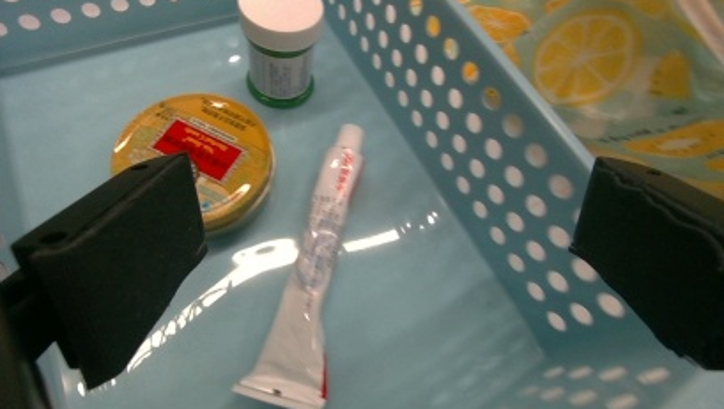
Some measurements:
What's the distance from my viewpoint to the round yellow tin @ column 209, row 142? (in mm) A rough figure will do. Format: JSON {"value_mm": 177}
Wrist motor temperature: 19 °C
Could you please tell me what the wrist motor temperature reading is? 19 °C
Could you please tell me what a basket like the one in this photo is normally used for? Holding and carrying things
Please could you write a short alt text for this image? A robot gripper reaches over a blue basket containing a tin, a small bottle and a tube.
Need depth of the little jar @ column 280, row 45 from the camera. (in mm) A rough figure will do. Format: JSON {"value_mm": 179}
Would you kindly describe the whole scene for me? A light blue plastic basket with perforated sides holds a round yellow tin with a red label, a small bottle with a white cap and a squeezable white tube. Two dark gripper fingers reach in from the left and right edges. Beyond the basket's side, there is a surface or sheet printed with lemon slices.
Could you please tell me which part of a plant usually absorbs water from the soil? The roots
